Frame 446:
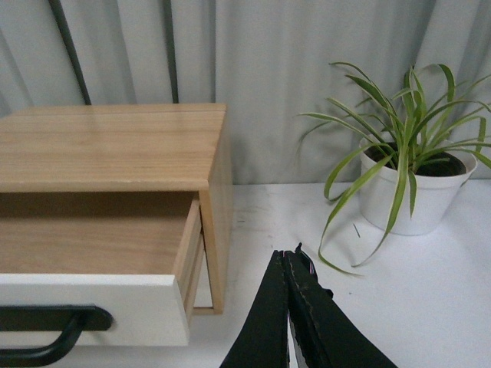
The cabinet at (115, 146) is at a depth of 0.365 metres.
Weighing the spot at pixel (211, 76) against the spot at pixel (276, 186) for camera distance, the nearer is the spot at pixel (211, 76).
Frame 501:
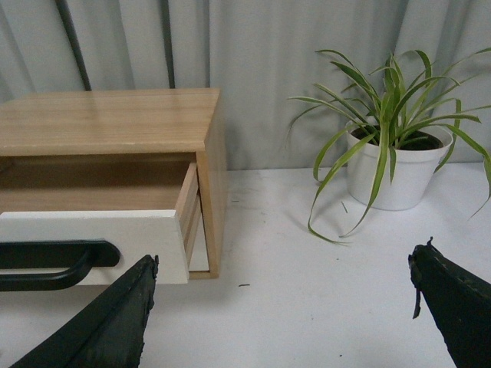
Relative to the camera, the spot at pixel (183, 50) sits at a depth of 0.551 metres.
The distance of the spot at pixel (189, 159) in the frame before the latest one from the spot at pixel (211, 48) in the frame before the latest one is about 0.277 metres.
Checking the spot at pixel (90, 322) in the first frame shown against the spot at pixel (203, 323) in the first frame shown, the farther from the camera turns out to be the spot at pixel (203, 323) in the first frame shown.
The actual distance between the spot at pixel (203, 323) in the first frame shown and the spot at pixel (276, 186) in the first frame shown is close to 0.357 metres.
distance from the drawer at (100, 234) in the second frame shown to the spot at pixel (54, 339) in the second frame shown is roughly 0.187 metres
